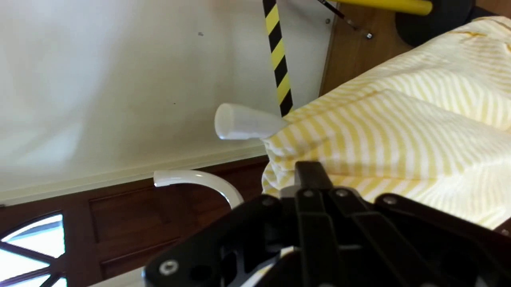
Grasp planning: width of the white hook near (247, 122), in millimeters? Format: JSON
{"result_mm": 16}
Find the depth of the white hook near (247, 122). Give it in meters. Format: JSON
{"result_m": 0.151}
